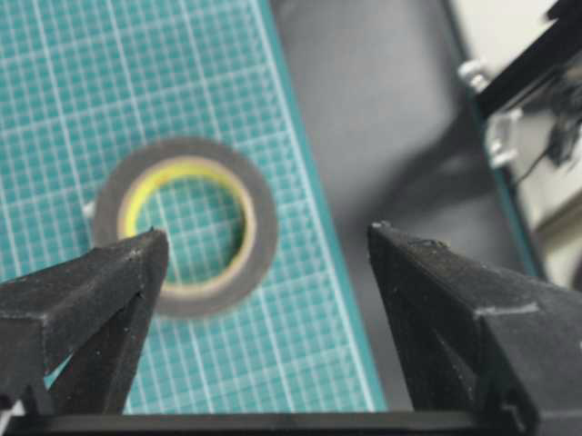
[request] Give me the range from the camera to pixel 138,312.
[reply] 14.1 cm
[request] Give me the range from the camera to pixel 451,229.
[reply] 39.6 cm
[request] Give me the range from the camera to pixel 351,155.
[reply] 40.0 cm
